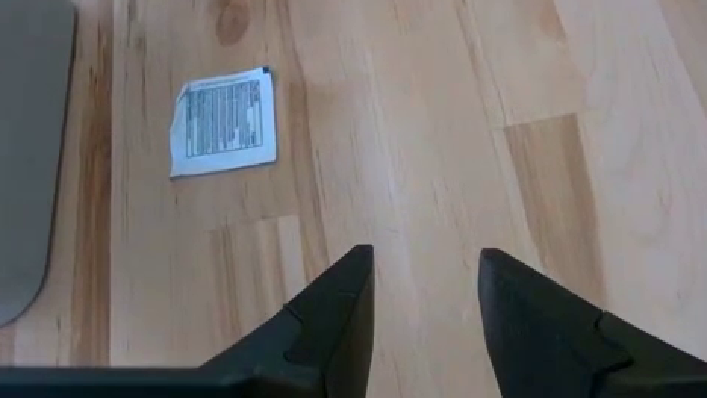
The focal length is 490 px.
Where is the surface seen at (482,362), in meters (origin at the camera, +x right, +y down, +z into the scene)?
(0.049, 0.062, 0.184)

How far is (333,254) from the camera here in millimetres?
207

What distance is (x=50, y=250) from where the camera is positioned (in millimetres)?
235

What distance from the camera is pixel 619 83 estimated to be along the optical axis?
0.203 m

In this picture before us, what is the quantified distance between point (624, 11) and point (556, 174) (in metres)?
0.087

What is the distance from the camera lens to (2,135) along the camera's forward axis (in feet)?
0.692

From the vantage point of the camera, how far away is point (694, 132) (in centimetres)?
19.1

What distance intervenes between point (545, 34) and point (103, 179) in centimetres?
21.8

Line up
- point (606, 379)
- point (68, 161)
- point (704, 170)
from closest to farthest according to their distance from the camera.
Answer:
1. point (606, 379)
2. point (704, 170)
3. point (68, 161)

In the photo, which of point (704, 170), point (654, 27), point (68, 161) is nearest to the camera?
point (704, 170)

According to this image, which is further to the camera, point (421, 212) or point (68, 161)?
point (68, 161)

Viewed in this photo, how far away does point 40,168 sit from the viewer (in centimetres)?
23.3

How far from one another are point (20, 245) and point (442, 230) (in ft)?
0.584

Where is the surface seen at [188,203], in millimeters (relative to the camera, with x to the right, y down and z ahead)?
(-74, 2, 228)

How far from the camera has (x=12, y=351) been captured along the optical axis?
0.224 m

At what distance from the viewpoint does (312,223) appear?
0.699 feet

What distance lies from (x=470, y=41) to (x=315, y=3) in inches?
3.18

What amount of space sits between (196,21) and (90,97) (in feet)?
0.216

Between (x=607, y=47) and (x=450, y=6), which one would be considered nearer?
(x=607, y=47)

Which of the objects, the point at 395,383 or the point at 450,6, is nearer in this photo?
the point at 395,383

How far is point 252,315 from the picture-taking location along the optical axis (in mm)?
207

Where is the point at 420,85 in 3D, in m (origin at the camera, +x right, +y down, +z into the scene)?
(0.031, -0.052, 0.222)

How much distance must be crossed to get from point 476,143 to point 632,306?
89mm
